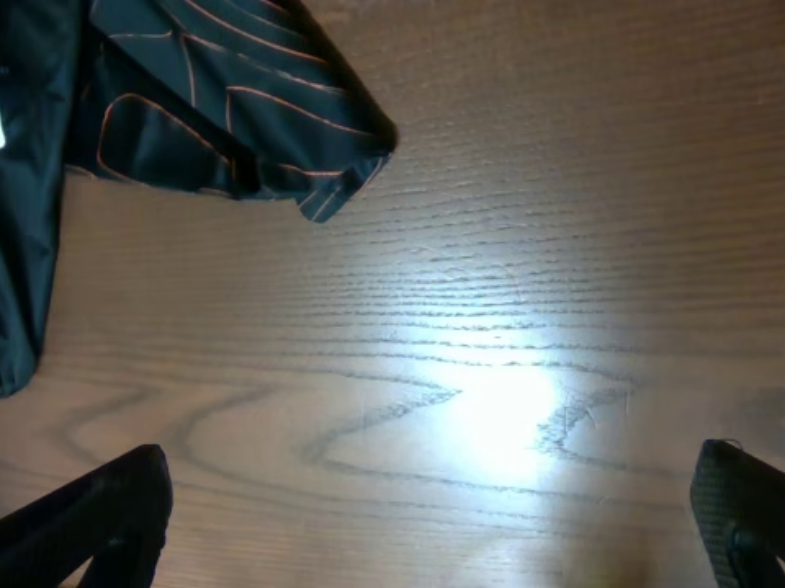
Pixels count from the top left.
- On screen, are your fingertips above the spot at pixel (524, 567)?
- Yes
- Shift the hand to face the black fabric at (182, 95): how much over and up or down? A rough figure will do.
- Left 12 centimetres, then up 5 centimetres
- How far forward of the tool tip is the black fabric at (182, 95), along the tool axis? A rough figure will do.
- 19 centimetres
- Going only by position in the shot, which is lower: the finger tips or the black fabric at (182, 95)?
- The finger tips
